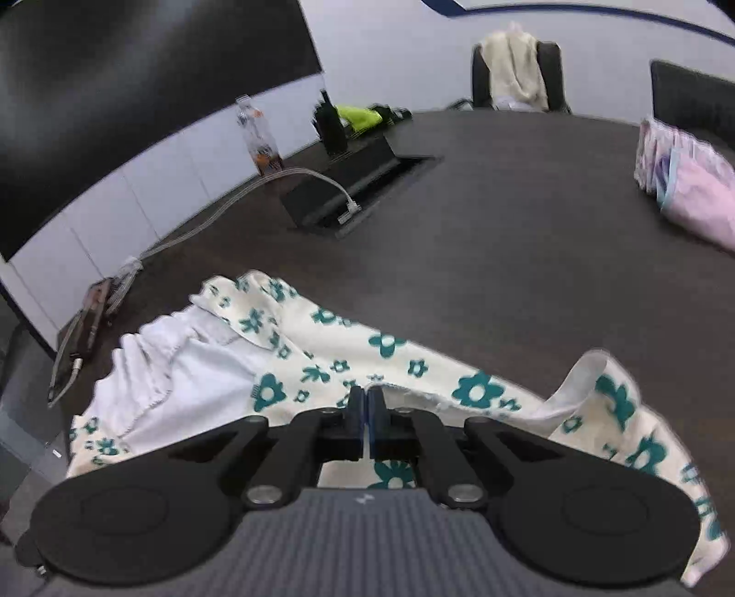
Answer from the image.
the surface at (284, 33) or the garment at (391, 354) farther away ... the surface at (284, 33)
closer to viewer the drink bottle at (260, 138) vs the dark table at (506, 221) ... the dark table
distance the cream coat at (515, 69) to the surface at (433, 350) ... 67.3 inches
